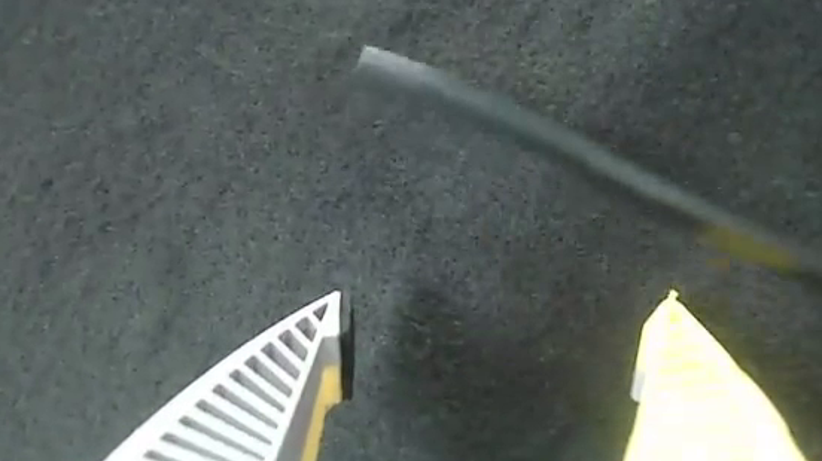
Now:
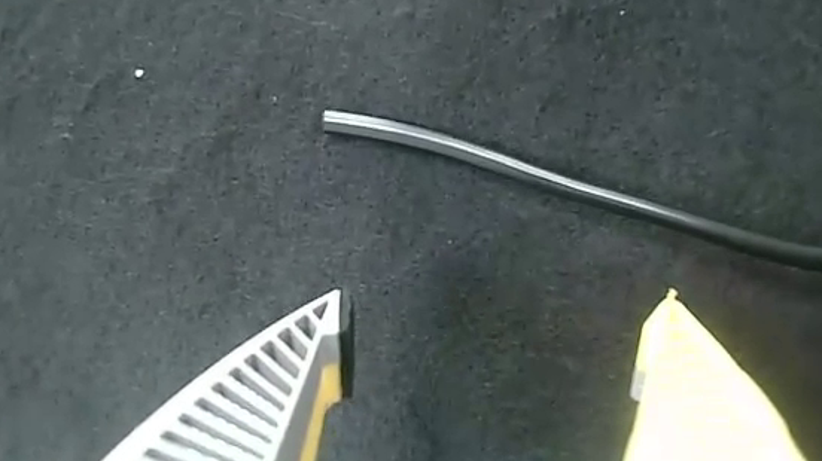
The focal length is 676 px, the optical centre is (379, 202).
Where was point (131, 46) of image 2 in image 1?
out of view
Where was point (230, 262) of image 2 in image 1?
[385, 155]
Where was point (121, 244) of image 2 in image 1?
[265, 102]
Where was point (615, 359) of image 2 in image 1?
[805, 379]
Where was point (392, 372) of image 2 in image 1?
[541, 323]
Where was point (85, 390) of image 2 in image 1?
[188, 247]
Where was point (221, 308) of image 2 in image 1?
[362, 202]
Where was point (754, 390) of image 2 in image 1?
on the gripper
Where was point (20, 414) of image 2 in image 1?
[108, 252]
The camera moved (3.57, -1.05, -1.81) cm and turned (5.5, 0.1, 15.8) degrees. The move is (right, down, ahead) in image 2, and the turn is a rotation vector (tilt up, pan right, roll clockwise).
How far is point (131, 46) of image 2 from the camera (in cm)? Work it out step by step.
Match in image 1: out of view, so can't triangulate
Estimated depth ≈ 17.3 cm
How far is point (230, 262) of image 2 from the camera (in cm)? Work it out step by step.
Match in image 1: (385, 155)
Lens distortion: small
Corrected for the turn = (385, 155) rotated by (-5.5, -0.1, -15.8) degrees = (380, 219)
Parallax in x = 380 - 230 = 150 px
Pixels from centre = 380 - 379 = 1 px
Depth = (focal length × move right - pixels from centre × move ahead) / parallax = (676 × 3.57 - 1 × (-1.81)) / 150 = (2413.32 - (-1.81)) / 150 = 2415.13 / 150 = 16.1 cm
